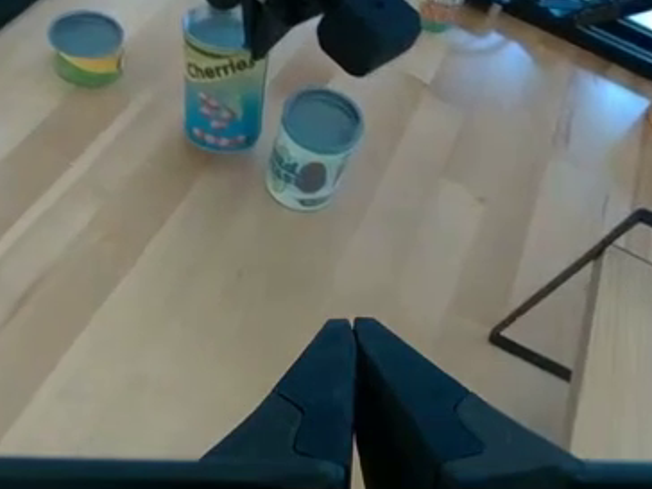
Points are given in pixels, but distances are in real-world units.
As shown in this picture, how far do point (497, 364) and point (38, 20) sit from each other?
524 mm

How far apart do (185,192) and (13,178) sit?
13.7 centimetres

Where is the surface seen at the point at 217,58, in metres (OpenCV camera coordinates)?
(-0.080, -0.137, 0.421)

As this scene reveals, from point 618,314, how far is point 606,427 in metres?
0.070

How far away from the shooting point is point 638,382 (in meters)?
0.313

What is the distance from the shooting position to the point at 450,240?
524 millimetres

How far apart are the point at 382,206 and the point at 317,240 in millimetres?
75

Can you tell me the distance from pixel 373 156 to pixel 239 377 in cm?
25.2

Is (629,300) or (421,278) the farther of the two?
(421,278)

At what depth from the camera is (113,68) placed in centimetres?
51.6

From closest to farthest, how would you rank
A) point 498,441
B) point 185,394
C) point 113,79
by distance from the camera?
1. point 498,441
2. point 185,394
3. point 113,79

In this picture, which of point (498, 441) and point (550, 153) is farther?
point (550, 153)

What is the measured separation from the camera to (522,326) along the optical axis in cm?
49.6

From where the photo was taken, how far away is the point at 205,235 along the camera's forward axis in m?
0.465

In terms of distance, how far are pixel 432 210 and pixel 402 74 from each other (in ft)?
0.585

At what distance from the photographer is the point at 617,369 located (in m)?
0.313

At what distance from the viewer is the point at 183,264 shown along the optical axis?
1.467 feet

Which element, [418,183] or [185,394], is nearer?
[185,394]

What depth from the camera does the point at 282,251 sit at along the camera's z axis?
1.559 ft

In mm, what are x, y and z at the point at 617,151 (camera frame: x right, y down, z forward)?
(316, -102, 648)

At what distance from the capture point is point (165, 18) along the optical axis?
0.585 m

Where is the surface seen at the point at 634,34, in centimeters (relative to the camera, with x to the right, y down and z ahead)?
(38.6, -26.3, 74.6)

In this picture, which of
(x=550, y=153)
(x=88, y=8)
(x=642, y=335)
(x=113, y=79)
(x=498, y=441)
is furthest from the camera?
(x=550, y=153)
